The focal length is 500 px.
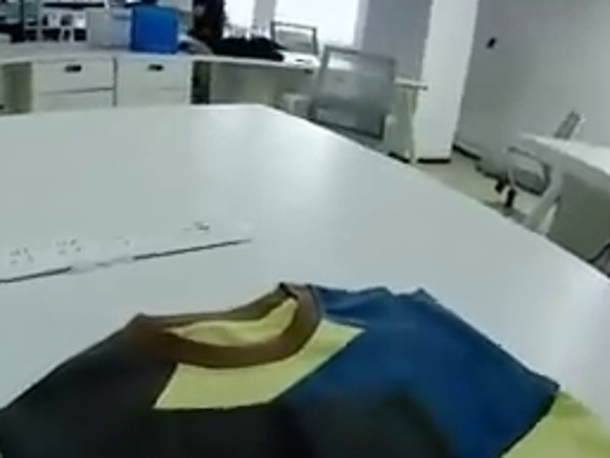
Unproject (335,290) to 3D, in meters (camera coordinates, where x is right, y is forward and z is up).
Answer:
(0.025, 0.398, -0.048)

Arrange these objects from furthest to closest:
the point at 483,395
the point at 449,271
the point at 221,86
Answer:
the point at 221,86 → the point at 449,271 → the point at 483,395

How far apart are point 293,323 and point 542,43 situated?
4746mm

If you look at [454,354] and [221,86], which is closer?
[454,354]

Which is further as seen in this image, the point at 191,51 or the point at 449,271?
the point at 191,51

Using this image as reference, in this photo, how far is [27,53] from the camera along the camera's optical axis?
202.7cm

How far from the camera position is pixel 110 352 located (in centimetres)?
26.8

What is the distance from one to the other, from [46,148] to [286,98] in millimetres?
2465

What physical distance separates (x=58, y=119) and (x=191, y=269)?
0.548 m

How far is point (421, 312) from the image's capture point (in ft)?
1.257

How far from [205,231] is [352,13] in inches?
198.87

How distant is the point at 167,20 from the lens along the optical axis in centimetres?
235.2

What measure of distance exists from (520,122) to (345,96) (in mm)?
2428

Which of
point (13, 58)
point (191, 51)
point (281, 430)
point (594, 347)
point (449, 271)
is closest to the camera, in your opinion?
point (281, 430)

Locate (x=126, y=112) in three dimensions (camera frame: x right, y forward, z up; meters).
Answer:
(-0.319, 0.878, 0.224)

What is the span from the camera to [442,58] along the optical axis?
13.589ft

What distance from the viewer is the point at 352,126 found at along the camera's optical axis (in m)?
2.794

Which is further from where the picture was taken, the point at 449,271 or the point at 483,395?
the point at 449,271

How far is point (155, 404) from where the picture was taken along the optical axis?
0.793 feet

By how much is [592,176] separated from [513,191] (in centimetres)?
127.0

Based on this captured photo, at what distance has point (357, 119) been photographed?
9.146 feet

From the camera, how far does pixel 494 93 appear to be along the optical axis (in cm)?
455.1

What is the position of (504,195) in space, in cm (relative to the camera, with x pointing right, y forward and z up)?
(137.4, 325.3, 25.9)
